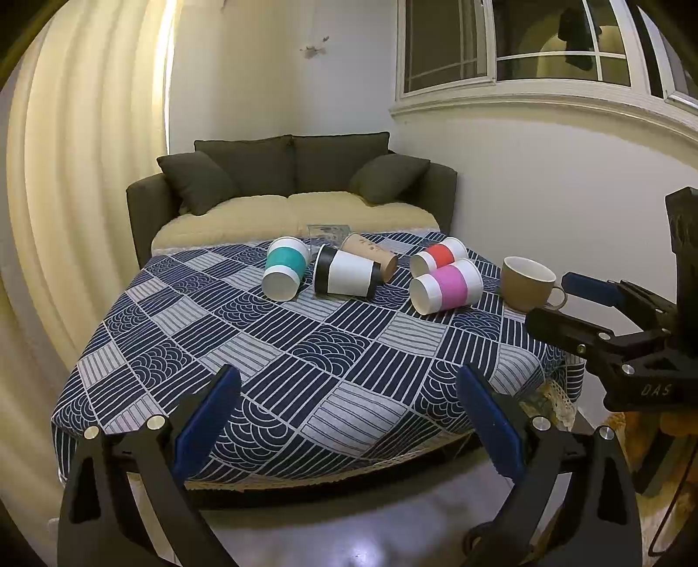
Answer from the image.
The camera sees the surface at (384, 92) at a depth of 1302 millimetres.
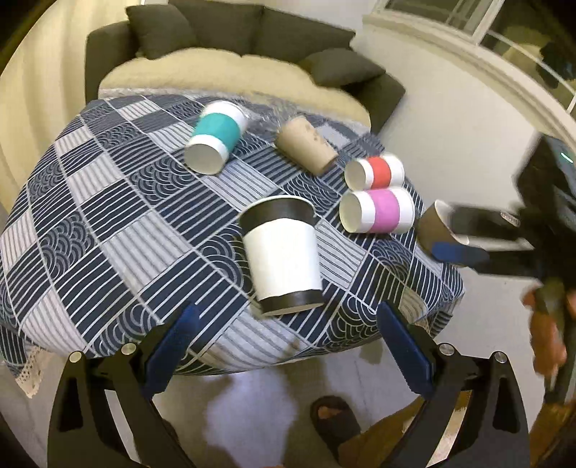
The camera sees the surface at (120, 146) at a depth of 242 millimetres.
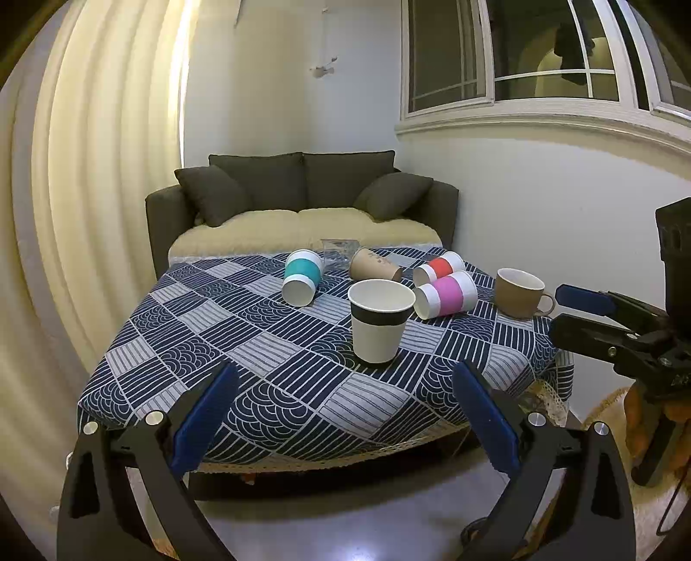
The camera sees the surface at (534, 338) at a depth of 356 millimetres.
